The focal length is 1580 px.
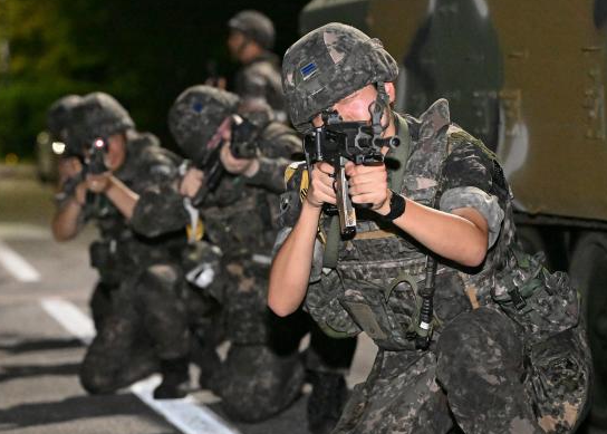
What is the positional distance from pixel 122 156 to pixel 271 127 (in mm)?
1172

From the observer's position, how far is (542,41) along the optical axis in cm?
640

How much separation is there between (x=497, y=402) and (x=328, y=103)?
3.30ft

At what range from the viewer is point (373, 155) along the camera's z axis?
13.7ft

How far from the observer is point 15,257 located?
16.1m

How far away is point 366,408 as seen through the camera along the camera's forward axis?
4969 mm

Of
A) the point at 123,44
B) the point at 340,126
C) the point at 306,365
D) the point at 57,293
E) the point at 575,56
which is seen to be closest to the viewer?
the point at 340,126

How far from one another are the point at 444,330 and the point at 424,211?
1.99 ft

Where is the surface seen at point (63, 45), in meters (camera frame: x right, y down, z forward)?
(-6.73, -4.81, 44.04)

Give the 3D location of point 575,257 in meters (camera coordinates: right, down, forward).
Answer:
(1.22, 0.18, 7.10)

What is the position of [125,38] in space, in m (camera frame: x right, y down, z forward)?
(-4.12, -4.13, 36.44)

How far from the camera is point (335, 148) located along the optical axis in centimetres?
423

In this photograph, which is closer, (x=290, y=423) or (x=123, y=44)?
(x=290, y=423)

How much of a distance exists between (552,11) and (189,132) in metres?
2.09

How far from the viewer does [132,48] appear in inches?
1435

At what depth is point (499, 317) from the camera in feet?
15.9

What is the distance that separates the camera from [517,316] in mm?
4952

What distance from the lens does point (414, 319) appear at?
190 inches

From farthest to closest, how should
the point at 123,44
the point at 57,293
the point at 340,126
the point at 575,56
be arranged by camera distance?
the point at 123,44, the point at 57,293, the point at 575,56, the point at 340,126

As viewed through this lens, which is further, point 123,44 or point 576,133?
point 123,44

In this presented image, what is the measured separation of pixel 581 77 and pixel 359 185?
2133mm

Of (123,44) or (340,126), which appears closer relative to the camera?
(340,126)

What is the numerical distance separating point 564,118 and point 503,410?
1.90 metres
